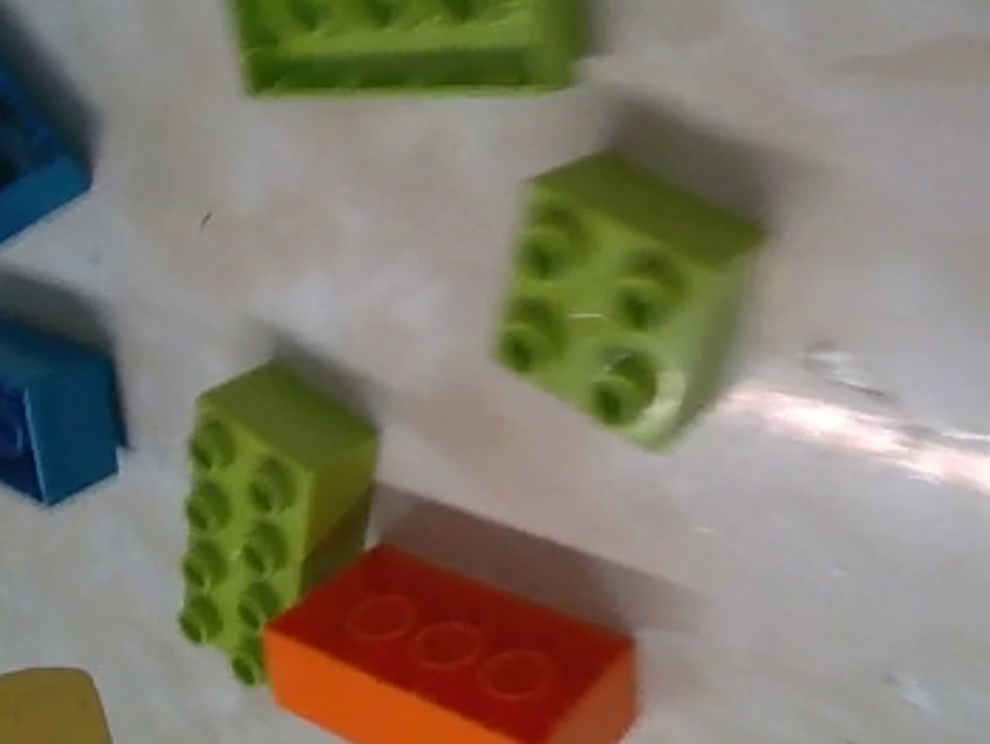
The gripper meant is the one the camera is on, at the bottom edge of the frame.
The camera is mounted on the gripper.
Ignoring sideways offset, the orange lego at [493, 694] is ahead of the fingertips along the tool axis by 8 centimetres.
The approach depth from the fingertips to the square green brick at [632, 270] is about 7 centimetres.
Taken left-right from the claw, the orange lego at [493, 694] is located 3 centimetres left.
In the wrist camera view, aligning the jaws with the square green brick at [632, 270] takes a move of 0 centimetres left and 1 centimetre up.
